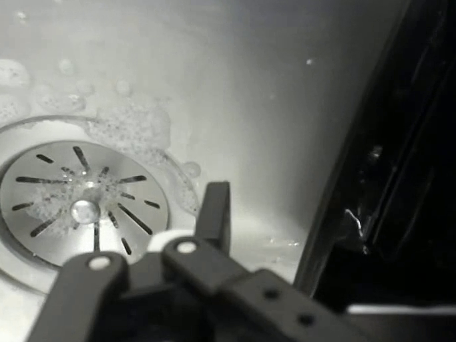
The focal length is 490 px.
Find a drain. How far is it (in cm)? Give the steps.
Pixel: (81, 196)
Edges: (0, 207), (164, 196)
Apparent size = √((164 - 0)² + (207 - 196)²) = 164 px
Actual size ≈ 7.8 cm
Depth = focal length × actual size / apparent size = 490 × 7.8 / 164 = 23.3 cm
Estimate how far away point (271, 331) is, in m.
0.083
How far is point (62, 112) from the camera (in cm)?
20.9
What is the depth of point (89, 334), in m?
0.086
